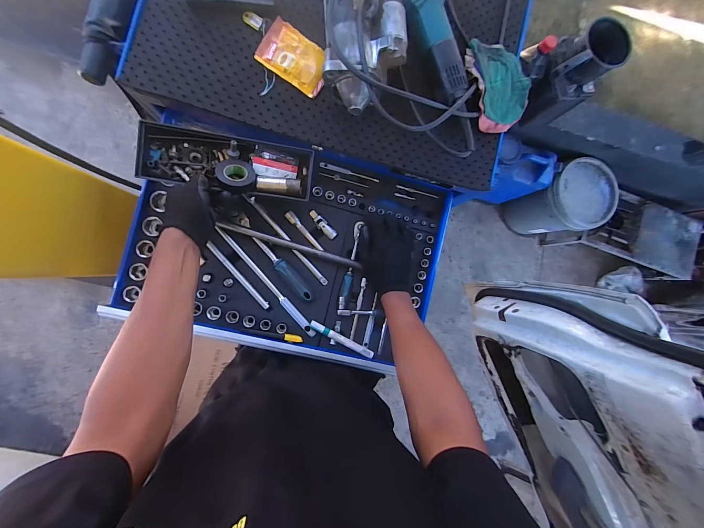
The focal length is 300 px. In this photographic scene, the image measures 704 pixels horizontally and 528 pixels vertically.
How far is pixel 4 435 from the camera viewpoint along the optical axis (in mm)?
1154

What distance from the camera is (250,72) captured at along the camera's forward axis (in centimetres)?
51.7

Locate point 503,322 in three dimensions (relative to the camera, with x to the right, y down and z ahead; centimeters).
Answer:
(30.9, 11.8, 60.4)

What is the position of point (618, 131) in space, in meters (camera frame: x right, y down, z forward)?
(1.003, -0.497, 1.117)

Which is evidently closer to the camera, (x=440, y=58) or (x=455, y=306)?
(x=440, y=58)

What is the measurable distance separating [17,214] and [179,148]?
24.0cm

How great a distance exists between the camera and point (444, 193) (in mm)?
629

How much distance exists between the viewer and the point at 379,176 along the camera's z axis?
2.033ft

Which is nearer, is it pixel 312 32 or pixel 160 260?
pixel 160 260

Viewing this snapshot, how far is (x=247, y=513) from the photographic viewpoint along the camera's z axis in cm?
22.2

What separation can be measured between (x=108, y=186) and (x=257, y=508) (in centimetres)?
60.9

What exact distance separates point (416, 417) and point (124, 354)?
1.214 ft

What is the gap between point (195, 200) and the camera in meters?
0.448

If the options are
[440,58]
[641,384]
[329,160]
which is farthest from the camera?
[329,160]

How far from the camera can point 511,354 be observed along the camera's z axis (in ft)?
1.954

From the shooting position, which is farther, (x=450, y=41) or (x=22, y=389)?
(x=22, y=389)

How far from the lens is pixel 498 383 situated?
0.725 meters

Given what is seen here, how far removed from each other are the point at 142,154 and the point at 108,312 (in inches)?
11.10

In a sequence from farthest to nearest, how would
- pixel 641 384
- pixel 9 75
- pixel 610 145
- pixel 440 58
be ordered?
pixel 9 75 > pixel 610 145 > pixel 440 58 > pixel 641 384

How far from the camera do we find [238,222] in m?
0.585

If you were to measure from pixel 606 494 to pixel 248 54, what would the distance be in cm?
98.3

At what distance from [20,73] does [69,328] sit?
3.896ft

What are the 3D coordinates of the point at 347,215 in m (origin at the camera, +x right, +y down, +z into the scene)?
(-0.009, -0.100, 0.610)
